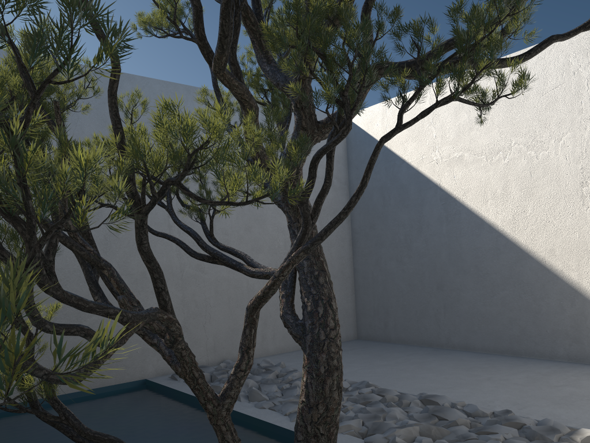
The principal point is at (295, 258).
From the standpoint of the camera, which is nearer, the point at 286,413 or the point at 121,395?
the point at 286,413

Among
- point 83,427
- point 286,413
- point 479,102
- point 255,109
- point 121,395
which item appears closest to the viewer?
point 479,102

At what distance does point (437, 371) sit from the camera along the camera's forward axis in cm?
423

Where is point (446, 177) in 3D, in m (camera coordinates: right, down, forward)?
(1.54, -0.82, 5.20)

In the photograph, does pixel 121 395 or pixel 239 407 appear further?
pixel 121 395

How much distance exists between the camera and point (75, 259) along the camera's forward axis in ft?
13.9

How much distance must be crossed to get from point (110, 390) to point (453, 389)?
282 centimetres

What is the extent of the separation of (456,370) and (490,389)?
0.64m

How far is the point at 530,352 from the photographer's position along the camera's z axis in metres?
4.58

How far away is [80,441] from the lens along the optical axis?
1.67m

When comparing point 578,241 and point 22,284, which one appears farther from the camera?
point 578,241

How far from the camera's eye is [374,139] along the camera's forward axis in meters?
5.94

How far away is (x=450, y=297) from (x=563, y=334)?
3.73 feet

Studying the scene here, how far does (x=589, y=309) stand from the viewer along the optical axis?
4.19 meters

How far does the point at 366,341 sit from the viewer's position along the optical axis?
6.06 metres

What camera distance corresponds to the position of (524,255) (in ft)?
15.1

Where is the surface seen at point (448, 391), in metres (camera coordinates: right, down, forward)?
(1.08, 0.93, 3.57)

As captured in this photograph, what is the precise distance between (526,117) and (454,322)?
206cm

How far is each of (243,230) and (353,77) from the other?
401cm

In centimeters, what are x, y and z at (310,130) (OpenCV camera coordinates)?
(6, -48, 192)

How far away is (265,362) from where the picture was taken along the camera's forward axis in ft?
15.9

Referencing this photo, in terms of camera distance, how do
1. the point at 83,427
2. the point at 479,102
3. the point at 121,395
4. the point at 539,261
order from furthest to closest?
the point at 539,261
the point at 121,395
the point at 83,427
the point at 479,102

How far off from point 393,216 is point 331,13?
4360 mm
